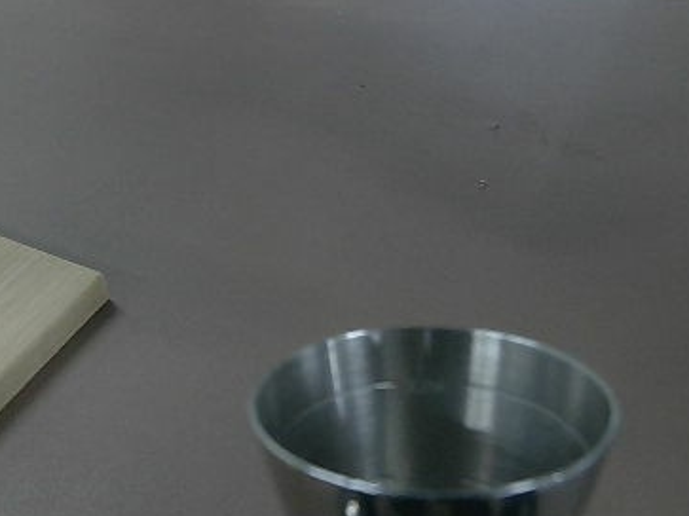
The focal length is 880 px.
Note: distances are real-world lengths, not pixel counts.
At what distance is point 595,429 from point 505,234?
0.327 meters

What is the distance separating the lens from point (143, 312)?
0.421m

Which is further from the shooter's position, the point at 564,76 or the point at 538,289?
the point at 564,76

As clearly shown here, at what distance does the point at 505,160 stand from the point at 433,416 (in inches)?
14.77

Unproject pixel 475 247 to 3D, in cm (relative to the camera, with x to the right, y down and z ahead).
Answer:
(6.8, -0.5, 45.6)

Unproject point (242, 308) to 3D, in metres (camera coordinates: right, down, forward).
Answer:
(-0.049, 0.024, 0.423)

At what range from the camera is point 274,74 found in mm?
586

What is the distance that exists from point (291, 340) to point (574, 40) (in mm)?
344

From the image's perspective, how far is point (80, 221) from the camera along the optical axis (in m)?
0.473

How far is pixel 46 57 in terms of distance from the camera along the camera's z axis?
1.980 ft

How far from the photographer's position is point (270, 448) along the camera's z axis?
0.127 metres

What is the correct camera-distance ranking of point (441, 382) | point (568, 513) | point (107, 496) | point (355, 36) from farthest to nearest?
point (355, 36)
point (107, 496)
point (441, 382)
point (568, 513)

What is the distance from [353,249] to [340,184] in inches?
2.21

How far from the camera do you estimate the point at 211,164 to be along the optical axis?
0.511 meters

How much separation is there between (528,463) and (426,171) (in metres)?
0.367

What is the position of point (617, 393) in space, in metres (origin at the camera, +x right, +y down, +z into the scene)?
(0.118, 0.059, 0.383)

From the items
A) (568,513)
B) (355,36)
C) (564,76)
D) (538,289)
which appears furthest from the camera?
(355,36)

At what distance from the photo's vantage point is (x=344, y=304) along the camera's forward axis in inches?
16.74

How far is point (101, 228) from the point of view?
468 millimetres

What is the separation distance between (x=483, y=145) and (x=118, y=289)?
22.9cm

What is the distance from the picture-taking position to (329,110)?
55.4 cm

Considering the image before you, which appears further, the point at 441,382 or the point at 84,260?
the point at 84,260
